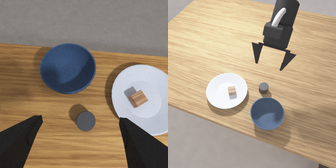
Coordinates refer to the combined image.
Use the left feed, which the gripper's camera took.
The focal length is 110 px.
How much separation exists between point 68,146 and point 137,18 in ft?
5.016

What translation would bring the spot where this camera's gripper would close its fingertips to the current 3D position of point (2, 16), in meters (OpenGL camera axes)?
(-0.850, 0.742, -1.181)

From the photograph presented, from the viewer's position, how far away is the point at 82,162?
0.225 metres

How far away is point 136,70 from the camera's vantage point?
268mm

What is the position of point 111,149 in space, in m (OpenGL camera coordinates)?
(0.057, -0.134, -0.231)

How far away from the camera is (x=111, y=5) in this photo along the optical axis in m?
1.349

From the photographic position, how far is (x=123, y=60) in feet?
0.972

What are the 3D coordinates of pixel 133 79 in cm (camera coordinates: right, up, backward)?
(12.3, 1.1, -27.2)

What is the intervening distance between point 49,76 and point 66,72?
0.136 ft

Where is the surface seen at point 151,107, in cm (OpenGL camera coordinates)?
(15.7, -5.4, -25.2)

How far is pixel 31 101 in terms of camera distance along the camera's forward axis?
0.265 meters

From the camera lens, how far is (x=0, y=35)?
3.972 ft

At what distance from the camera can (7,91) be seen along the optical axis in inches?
10.74

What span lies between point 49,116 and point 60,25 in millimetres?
1231

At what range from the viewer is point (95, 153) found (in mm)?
230

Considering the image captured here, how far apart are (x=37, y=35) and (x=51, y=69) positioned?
1.124 meters

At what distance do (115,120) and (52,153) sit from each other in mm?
144

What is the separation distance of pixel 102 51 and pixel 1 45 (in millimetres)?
957

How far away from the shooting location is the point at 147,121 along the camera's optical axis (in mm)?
239
